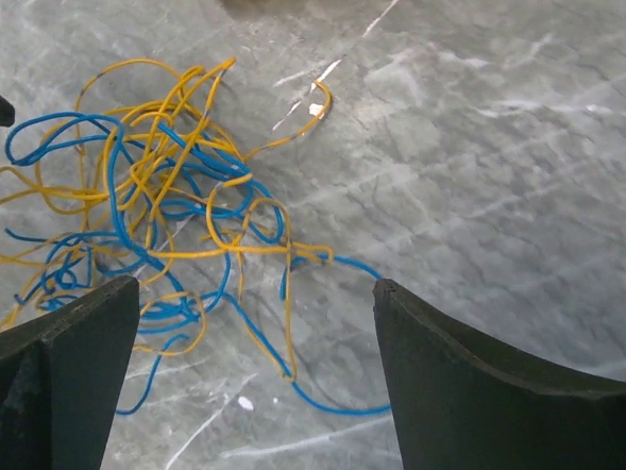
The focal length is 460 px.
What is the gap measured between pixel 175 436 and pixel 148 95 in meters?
0.173

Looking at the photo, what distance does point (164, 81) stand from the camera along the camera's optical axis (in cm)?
21.4

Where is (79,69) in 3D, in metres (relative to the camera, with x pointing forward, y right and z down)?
(0.222, -0.119, -0.084)

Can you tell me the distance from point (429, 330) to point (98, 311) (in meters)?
0.078

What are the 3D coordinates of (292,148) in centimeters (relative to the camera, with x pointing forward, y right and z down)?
(20.6, -0.9, -3.9)

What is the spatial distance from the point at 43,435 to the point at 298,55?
17.2cm

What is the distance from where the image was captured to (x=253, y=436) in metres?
0.225

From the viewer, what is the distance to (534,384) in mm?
68

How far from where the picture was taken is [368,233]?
20.4 centimetres

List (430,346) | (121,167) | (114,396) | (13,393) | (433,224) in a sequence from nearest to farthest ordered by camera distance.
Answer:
(13,393) < (430,346) < (114,396) < (433,224) < (121,167)

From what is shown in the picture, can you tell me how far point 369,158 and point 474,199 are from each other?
0.046 metres

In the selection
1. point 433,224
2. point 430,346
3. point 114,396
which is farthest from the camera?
point 433,224

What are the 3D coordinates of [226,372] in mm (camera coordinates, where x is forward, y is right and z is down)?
(224, -43, 68)

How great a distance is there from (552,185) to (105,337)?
171 millimetres

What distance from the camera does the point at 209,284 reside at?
0.725ft

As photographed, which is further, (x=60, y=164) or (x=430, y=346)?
(x=60, y=164)

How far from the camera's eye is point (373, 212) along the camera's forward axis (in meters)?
0.203

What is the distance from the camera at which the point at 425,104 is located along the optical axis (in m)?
0.194

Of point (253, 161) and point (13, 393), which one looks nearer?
point (13, 393)

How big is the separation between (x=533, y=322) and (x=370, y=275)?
67 mm

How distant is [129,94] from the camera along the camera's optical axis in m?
0.218

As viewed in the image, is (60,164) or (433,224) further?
(60,164)

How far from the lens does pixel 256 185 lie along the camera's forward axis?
0.692ft
